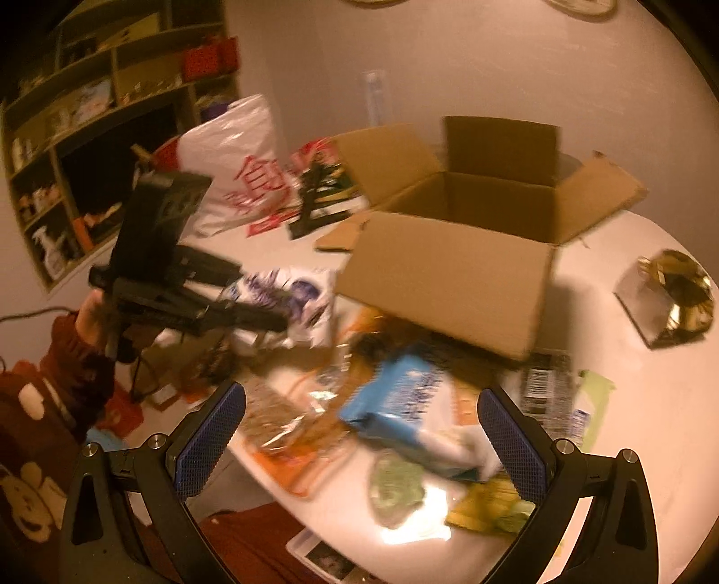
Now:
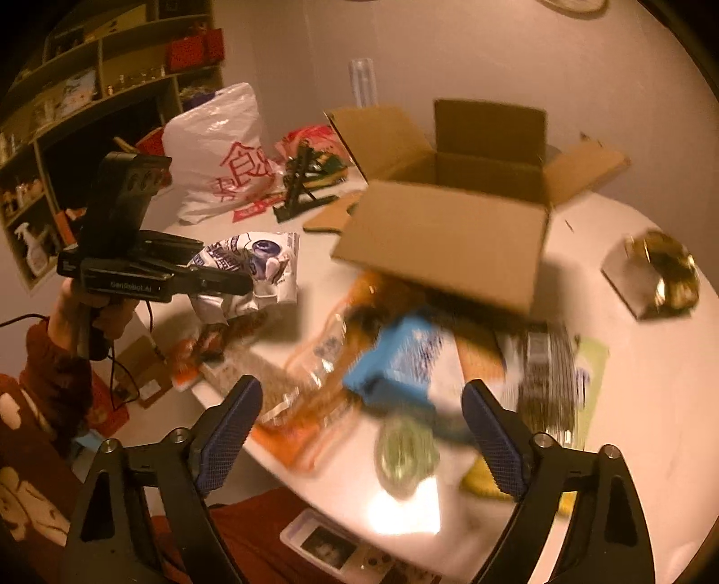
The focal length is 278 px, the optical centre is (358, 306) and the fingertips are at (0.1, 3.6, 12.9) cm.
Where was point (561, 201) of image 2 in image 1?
[567, 239]
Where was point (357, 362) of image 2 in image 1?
[355, 395]
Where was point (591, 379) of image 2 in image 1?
[591, 415]
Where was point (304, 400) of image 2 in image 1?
[303, 427]
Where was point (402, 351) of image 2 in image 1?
[397, 389]
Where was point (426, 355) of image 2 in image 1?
[419, 395]
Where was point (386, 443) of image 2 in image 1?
[377, 477]
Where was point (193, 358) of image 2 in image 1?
[201, 379]
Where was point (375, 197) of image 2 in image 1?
[377, 230]
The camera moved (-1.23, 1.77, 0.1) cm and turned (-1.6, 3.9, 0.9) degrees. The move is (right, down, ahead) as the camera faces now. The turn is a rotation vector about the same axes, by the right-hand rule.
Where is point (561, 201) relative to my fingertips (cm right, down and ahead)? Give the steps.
Match in image 1: (567, 239)
Lens distortion: too large to triangulate
Depth by eye ≈ 12.7 cm
Right of the camera ≈ 12.4 cm
Down from the camera ≈ -6.4 cm
Offset = (right, down, depth) − fingertips = (12.4, -6.4, 12.7) − (0.1, 3.6, 12.9) = (12.3, -10.0, -0.2) cm
Between the fingers? no
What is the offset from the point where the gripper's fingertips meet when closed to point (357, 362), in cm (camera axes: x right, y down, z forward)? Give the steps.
Match in image 1: (355, 395)
Lens distortion: too large to triangulate
Depth by eye ≈ 17.7 cm
Right of the camera = (x − centre x) × depth / focal length = (357 − 358) × 17.7 / 278 = -0.1 cm
Down from the camera = (y − centre y) × depth / focal length = (362 − 306) × 17.7 / 278 = 3.6 cm
Offset = (right, down, depth) − fingertips = (-0.1, 3.6, 17.7) − (0.1, 3.6, 12.9) = (-0.2, 0.0, 4.8) cm
Between the fingers? no
